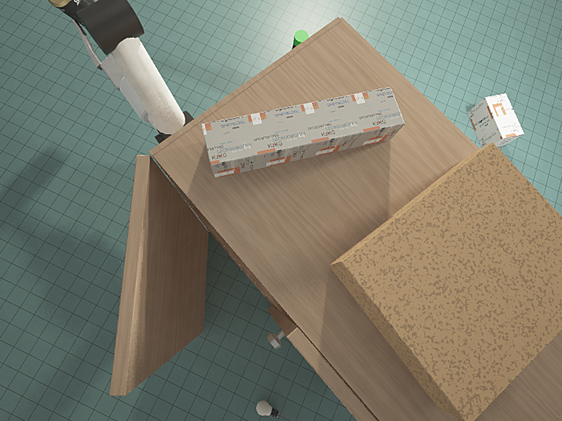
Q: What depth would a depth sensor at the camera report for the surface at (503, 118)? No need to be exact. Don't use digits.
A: Eighty-four centimetres
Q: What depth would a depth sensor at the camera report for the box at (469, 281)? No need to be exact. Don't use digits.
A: Twenty-eight centimetres
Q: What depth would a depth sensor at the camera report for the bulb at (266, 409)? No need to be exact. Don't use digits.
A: Sixty-seven centimetres
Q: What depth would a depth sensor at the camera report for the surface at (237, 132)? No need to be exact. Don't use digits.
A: Thirty-one centimetres
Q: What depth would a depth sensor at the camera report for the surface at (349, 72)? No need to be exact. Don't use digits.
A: Thirty-eight centimetres
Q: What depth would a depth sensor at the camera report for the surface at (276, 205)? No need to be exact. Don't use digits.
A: Thirty-three centimetres
